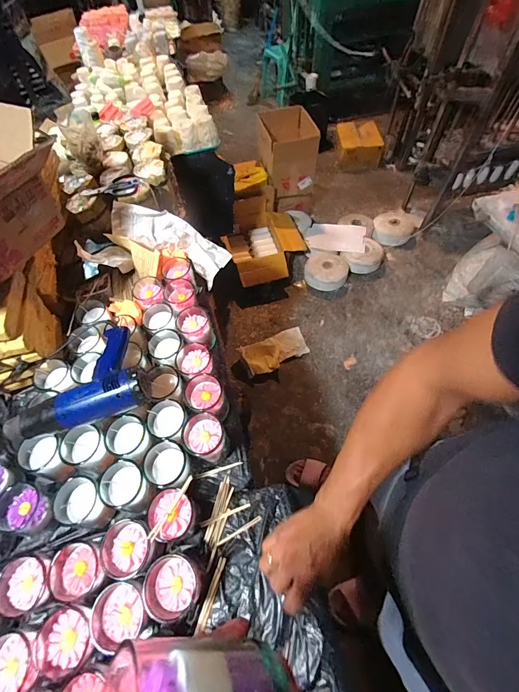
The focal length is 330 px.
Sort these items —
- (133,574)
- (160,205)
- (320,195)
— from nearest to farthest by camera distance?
(133,574) → (160,205) → (320,195)

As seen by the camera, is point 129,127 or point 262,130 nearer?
point 129,127

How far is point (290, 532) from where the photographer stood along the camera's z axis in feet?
1.59

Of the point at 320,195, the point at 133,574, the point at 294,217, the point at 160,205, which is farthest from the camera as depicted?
the point at 320,195

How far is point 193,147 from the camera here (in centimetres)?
116.6

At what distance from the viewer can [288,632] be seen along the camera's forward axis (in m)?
0.53

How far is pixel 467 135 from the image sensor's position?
1.58 meters

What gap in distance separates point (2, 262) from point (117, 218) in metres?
0.27

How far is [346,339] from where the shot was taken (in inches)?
61.83

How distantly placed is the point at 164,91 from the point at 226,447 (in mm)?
1587

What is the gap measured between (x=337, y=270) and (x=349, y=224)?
1.153 ft

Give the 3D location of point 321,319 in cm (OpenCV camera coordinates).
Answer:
(28.2, -14.0, 159.7)

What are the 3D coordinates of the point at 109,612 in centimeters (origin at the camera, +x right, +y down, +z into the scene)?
(-20.3, 35.1, 47.0)

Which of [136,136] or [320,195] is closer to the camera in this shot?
[136,136]

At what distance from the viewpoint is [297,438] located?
1.37 meters

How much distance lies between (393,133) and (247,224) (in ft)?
3.88

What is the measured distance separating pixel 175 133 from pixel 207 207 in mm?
317

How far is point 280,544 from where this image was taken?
1.587 ft

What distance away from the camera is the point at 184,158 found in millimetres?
1161

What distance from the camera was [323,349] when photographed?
5.069ft

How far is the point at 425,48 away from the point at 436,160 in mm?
673

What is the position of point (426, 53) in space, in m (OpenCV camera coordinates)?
(0.883, -1.565, 1.690)

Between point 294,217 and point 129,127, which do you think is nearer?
point 129,127
